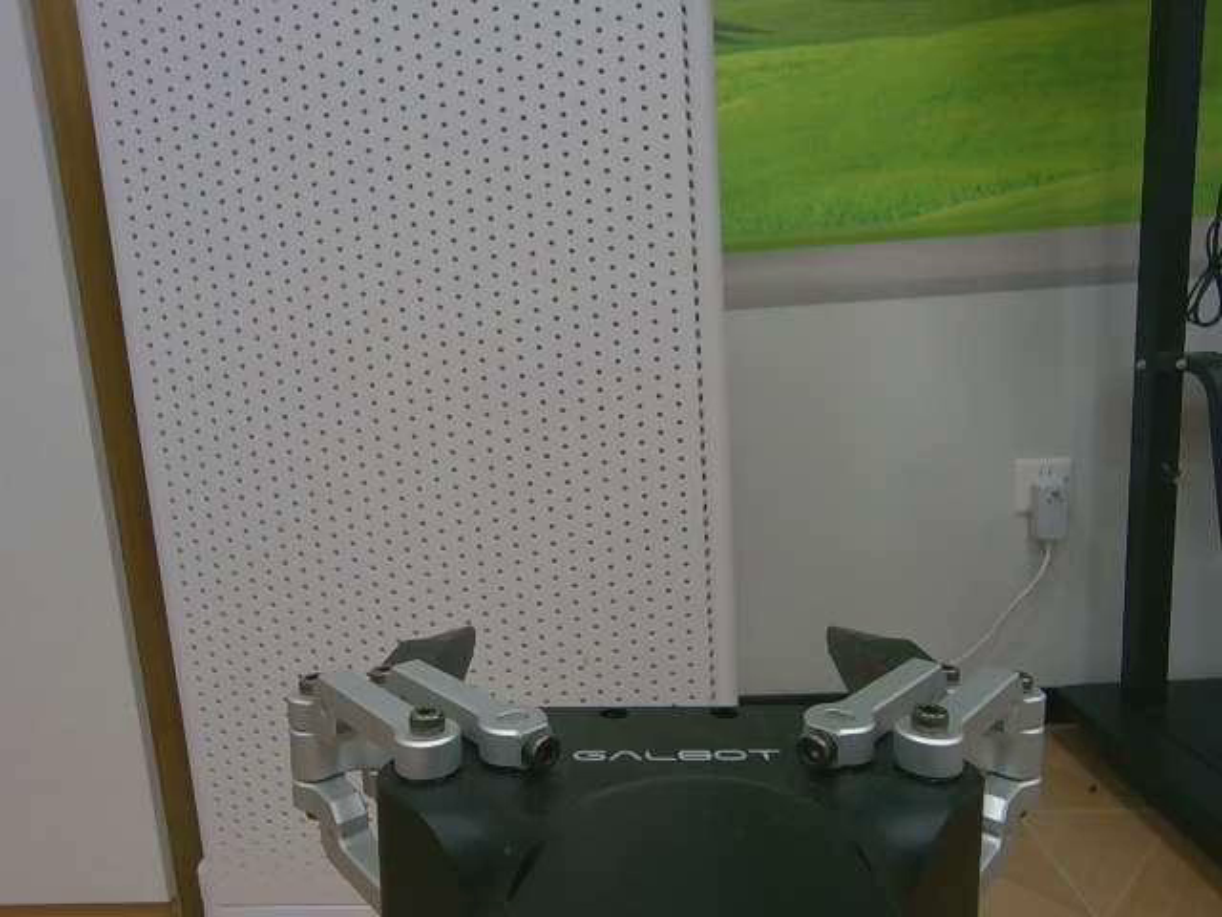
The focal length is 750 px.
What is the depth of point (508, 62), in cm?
61.9
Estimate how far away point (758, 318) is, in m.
1.143
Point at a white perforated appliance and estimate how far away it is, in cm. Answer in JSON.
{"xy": [409, 384], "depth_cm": 66.9}
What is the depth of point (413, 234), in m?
0.647
